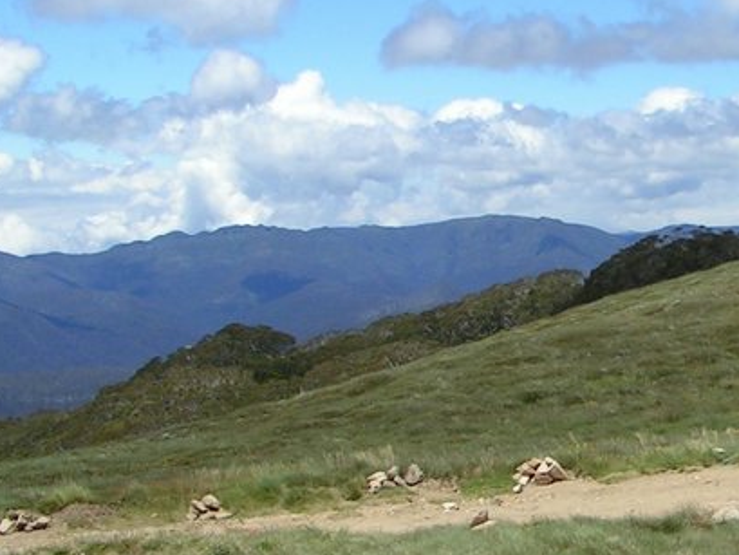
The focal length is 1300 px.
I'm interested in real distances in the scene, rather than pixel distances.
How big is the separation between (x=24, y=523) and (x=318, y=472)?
4.69 metres

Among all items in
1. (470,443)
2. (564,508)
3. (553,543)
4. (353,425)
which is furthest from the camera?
(353,425)

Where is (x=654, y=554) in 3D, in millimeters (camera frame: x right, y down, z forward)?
(2943, 2873, 13217)

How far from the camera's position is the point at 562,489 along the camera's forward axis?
20157 mm

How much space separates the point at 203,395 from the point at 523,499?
2453 inches

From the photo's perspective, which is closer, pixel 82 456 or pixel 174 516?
pixel 174 516

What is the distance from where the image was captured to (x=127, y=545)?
1777cm

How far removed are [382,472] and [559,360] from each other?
20.5 meters

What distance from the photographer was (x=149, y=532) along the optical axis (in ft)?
63.1

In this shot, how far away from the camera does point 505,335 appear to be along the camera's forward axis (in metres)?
53.8

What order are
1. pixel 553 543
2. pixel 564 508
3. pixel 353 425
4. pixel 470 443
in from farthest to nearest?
1. pixel 353 425
2. pixel 470 443
3. pixel 564 508
4. pixel 553 543

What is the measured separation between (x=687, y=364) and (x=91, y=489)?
67.4 ft

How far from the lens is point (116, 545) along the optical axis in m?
17.8

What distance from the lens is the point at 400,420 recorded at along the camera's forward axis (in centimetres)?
3617

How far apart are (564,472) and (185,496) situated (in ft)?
20.7

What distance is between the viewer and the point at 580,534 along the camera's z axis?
569 inches

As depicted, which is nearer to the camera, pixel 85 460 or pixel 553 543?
pixel 553 543

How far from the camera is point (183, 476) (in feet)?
81.0

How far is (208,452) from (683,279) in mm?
36490

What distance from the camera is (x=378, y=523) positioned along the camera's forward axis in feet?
62.4

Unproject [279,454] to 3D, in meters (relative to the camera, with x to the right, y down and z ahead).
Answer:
(-2.19, 4.39, 32.93)

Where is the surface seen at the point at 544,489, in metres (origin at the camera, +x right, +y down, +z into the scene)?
(2.76, 3.35, 20.43)

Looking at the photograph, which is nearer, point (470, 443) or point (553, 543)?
point (553, 543)
